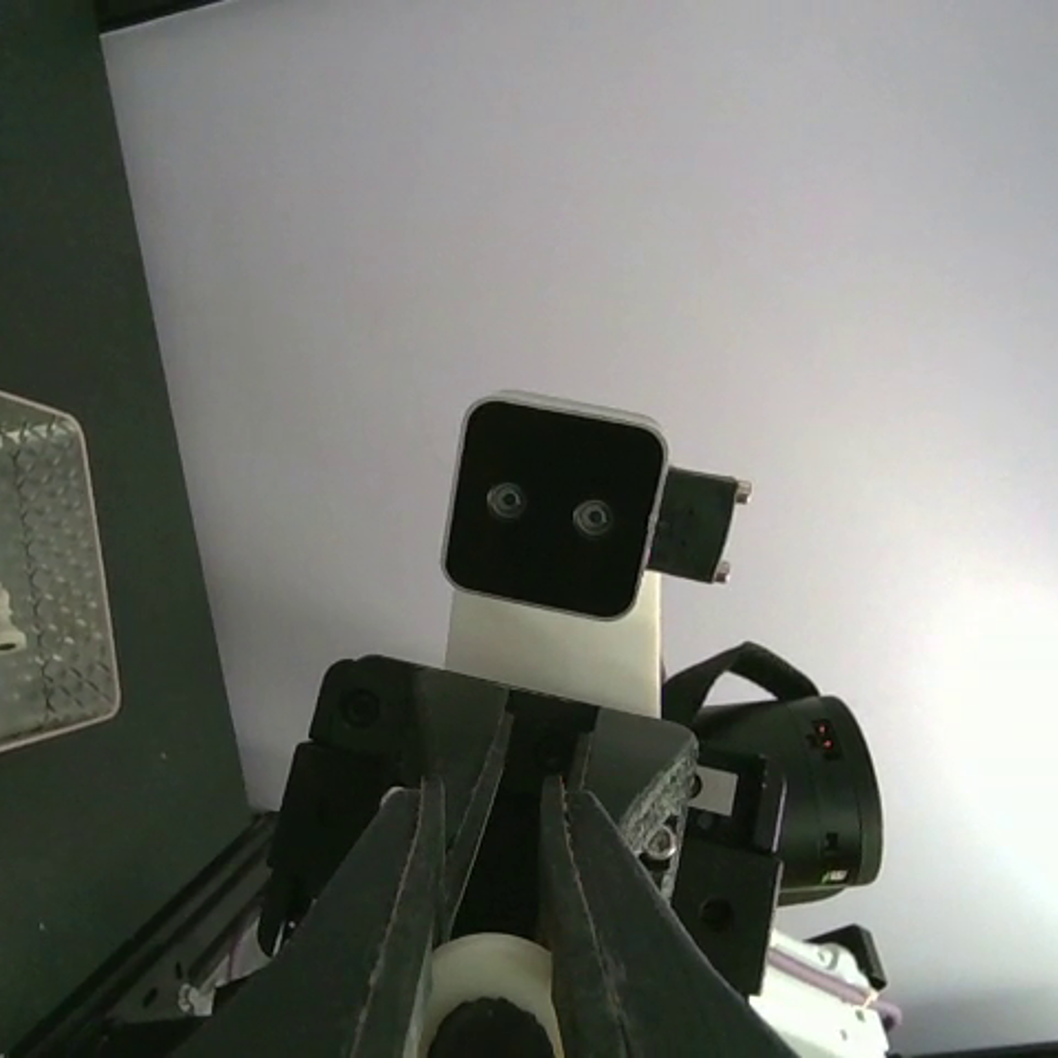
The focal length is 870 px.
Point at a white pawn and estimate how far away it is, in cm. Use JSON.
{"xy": [3, 638], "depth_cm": 45.7}
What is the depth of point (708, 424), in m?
0.71
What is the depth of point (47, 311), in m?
0.56
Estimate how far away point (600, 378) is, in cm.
71.7
